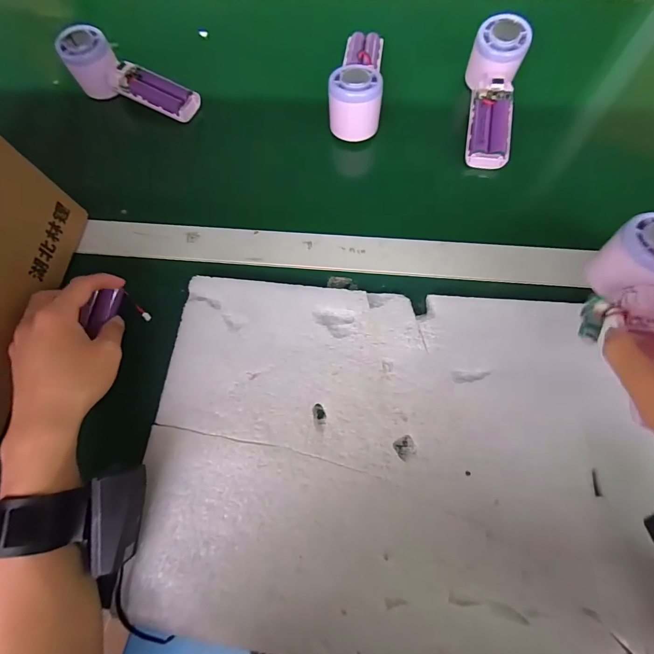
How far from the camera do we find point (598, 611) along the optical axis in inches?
9.85

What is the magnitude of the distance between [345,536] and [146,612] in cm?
16.0

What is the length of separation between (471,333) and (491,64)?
1.015 ft

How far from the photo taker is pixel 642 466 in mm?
275

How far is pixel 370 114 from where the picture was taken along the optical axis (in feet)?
1.289

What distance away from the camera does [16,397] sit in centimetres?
26.0

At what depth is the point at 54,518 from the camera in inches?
9.66

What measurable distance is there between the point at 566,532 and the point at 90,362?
0.379m

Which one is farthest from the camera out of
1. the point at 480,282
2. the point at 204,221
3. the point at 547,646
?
the point at 204,221

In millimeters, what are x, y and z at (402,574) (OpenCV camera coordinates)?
(55, 181, 264)

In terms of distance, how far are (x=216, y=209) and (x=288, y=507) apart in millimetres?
336

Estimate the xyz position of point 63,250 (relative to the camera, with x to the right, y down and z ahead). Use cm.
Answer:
(-26.4, -7.7, 36.2)

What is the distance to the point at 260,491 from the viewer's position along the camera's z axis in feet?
0.939

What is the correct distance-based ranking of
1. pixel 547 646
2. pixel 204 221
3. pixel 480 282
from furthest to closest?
1. pixel 204 221
2. pixel 480 282
3. pixel 547 646

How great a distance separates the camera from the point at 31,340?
0.879 feet

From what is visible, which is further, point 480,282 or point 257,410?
point 480,282

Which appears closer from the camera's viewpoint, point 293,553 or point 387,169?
point 293,553

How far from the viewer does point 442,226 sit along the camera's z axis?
46.8 cm

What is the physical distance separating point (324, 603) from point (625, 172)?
798mm

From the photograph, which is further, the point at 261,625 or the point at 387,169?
the point at 387,169

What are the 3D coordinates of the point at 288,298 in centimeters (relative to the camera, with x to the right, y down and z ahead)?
(-3.7, -2.7, 33.9)

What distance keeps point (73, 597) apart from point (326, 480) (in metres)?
0.189

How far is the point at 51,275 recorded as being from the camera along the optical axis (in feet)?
1.158
